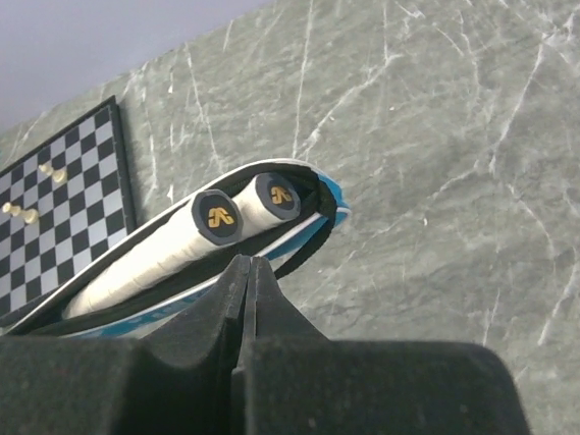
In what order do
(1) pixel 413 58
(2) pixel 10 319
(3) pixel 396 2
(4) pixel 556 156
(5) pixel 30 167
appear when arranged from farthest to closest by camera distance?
(5) pixel 30 167 > (2) pixel 10 319 > (3) pixel 396 2 > (1) pixel 413 58 > (4) pixel 556 156

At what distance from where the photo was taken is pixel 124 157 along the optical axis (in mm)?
701

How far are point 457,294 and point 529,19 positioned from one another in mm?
331

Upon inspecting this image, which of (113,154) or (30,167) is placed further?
(30,167)

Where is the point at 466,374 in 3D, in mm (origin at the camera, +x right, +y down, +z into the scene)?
(13, 11, 33)

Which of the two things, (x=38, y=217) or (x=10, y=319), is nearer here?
(x=10, y=319)

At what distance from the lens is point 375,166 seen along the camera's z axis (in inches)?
21.06

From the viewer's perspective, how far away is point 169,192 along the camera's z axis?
65.6cm

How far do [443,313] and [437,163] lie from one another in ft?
0.545

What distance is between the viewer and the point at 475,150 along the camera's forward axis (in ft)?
1.617

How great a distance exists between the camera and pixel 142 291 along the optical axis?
244 millimetres

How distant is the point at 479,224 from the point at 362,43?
0.295 meters

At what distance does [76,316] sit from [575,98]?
50.8 centimetres

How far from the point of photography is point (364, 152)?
0.547m

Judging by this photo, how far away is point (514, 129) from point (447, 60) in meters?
0.123

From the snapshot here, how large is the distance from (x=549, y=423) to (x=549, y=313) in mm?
94

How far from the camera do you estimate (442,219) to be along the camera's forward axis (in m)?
0.483

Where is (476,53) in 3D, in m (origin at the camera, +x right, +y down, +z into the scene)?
(0.220, -0.194, 0.529)

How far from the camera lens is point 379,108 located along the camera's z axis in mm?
557

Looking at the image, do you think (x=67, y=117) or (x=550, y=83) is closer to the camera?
(x=550, y=83)

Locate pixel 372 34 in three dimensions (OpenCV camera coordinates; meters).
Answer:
(0.111, -0.249, 0.600)

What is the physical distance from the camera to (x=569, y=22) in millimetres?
498

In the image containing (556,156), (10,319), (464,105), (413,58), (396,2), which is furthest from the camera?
(10,319)
